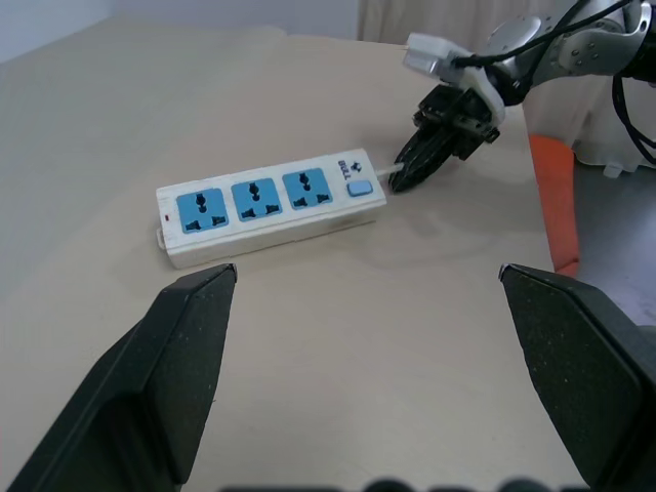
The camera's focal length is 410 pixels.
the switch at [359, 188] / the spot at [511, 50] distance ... 158 millimeters.
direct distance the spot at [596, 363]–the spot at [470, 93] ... 303 millimeters.
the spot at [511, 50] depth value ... 310 millimeters.
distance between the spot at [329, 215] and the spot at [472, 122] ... 143 millimeters.
